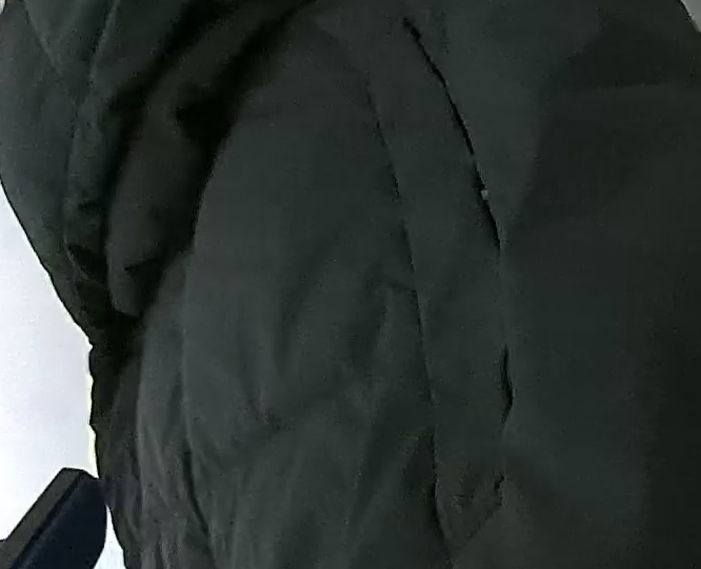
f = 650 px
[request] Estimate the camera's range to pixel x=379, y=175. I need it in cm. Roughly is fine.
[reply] 21 cm
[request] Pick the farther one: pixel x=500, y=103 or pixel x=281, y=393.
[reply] pixel x=281, y=393
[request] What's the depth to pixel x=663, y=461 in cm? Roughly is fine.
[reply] 10 cm
